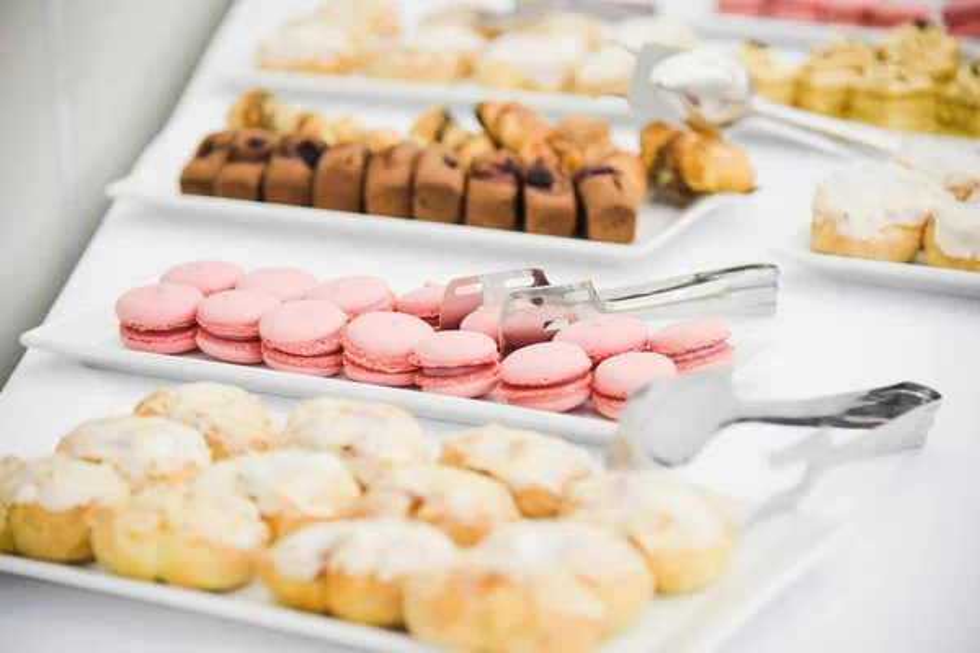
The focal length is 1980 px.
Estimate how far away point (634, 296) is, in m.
1.101
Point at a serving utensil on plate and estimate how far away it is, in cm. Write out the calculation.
Position in the image: (717, 407)
Opposite edges: (619, 426), (930, 426)
Span in the image = 930 - 619 = 311 px
Physical span ≈ 14.5 cm
Depth = focal length × physical span / span in the image = 1980 × 14.5 / 311 = 92.3 cm
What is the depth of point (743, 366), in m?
1.077
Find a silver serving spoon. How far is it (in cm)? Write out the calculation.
Position in the image: (722, 97)
Opposite edges: (634, 74), (899, 146)
Span in the image = √((899 - 634)² + (146 - 74)²) = 275 px
Physical span ≈ 19.8 cm
Depth = focal length × physical span / span in the image = 1980 × 19.8 / 275 = 142.6 cm
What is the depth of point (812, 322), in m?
1.174
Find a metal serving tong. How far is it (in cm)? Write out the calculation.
Position in the image: (590, 301)
Opposite edges: (443, 307), (776, 291)
Span in the image = √((776 - 443)² + (307 - 291)²) = 333 px
Physical span ≈ 18.5 cm
Depth = focal length × physical span / span in the image = 1980 × 18.5 / 333 = 110.0 cm
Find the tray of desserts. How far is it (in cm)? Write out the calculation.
Position in the image: (400, 346)
Opposite edges: (28, 333), (760, 353)
Span in the image = √((760 - 28)² + (353 - 333)²) = 732 px
Physical span ≈ 39.5 cm
Depth = focal length × physical span / span in the image = 1980 × 39.5 / 732 = 106.8 cm
